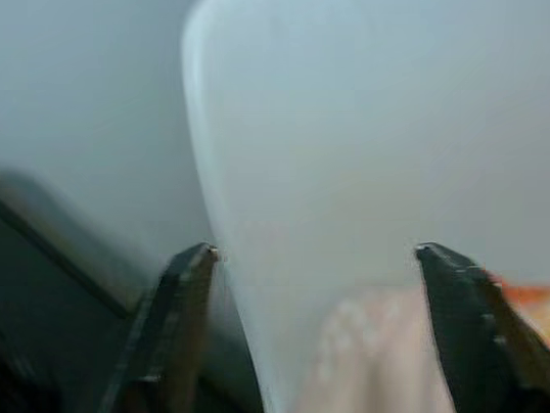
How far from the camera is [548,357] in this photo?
0.07 meters

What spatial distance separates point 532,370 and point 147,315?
0.07 meters

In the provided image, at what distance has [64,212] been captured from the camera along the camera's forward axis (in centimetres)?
49.5

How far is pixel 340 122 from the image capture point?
12.40 inches

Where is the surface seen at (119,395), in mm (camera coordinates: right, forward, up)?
(-24, 66, -29)

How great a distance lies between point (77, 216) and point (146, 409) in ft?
1.58

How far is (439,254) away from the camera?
102 millimetres

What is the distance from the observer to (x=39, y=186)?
1.549 ft

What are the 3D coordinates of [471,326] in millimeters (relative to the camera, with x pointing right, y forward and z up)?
(40, 82, -24)

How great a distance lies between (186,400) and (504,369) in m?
0.06

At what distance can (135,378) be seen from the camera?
0.07m

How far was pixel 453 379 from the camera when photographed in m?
0.09

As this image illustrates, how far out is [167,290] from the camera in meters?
0.08

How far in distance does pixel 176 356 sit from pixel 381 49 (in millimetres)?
286

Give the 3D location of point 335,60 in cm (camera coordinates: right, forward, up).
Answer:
(4.6, 31.1, 11.0)

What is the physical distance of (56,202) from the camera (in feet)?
1.60

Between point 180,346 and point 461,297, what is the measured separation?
58 millimetres
